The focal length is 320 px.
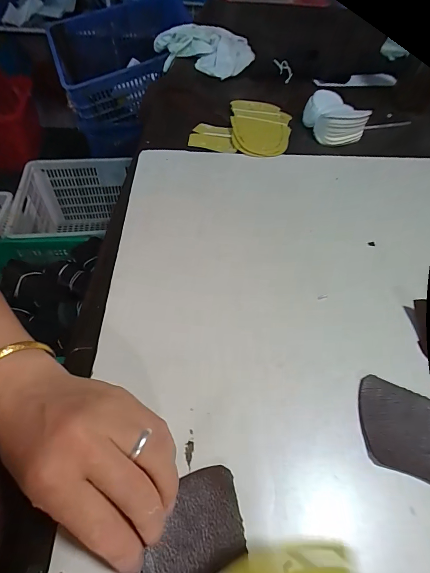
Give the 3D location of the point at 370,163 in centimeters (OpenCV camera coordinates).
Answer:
(25.4, -20.1, 51.9)

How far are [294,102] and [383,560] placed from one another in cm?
86.9

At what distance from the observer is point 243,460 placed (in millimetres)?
241

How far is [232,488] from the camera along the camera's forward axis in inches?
9.06

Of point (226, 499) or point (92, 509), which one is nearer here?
point (92, 509)

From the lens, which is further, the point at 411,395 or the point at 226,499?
the point at 411,395

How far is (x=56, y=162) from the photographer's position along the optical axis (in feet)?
4.116

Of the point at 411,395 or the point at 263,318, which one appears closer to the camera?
the point at 411,395

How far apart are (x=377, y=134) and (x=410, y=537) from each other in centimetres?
63.2

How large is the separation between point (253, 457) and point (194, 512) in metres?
0.056

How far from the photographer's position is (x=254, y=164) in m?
0.494

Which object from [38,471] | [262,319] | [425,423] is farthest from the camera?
[262,319]

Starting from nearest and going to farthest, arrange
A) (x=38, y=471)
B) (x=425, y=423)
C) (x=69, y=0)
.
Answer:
1. (x=38, y=471)
2. (x=425, y=423)
3. (x=69, y=0)

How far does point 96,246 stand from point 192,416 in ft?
2.852

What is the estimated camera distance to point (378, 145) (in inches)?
23.08

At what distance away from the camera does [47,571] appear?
0.658 ft

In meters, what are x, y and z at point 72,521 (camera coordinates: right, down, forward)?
(-0.074, 0.122, 0.165)

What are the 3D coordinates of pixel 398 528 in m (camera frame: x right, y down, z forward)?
(0.130, 0.172, 0.226)

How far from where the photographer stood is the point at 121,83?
139.0 cm

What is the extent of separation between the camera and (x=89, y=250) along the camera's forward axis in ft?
3.374

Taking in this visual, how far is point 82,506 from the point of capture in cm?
16.7

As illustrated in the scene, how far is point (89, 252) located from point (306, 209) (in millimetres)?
788

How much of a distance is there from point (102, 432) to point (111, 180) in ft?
4.358
